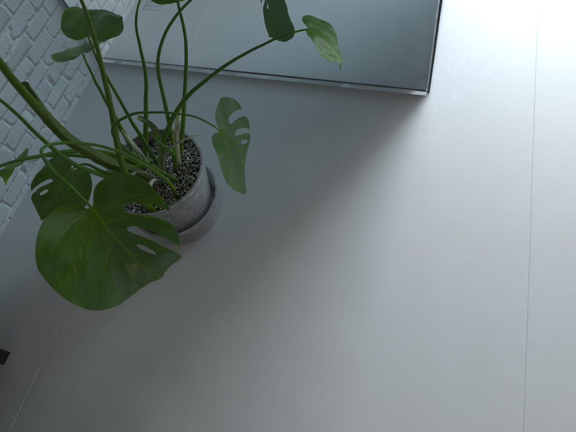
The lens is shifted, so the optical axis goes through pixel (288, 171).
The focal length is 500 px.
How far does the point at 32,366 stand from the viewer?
1.53 metres

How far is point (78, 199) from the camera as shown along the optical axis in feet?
4.35

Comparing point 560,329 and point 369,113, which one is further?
point 369,113

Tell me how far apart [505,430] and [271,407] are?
1.99 ft

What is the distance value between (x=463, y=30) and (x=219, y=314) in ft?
4.62

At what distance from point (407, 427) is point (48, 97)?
168 cm

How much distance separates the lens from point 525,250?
1480mm

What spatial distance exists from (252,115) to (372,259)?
724mm

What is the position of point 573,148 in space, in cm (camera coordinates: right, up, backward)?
(93, 7, -162)

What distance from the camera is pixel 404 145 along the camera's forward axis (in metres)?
1.73

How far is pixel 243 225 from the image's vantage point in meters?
1.67

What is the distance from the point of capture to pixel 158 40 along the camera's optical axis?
1958mm

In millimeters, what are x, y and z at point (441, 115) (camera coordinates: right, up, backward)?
(547, 199, -1767)

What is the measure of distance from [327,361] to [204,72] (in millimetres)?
1235

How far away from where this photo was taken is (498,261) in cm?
147

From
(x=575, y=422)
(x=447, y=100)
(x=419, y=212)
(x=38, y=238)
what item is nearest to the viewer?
(x=38, y=238)

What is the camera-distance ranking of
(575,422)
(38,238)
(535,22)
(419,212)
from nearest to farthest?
1. (38,238)
2. (575,422)
3. (419,212)
4. (535,22)

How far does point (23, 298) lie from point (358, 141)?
1.25 m

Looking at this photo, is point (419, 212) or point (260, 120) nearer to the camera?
point (419, 212)

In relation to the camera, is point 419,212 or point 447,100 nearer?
point 419,212

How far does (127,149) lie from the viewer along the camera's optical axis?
1301 mm

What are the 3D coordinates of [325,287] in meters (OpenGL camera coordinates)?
(0.12, -0.35, -1.52)

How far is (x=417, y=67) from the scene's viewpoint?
5.62 feet
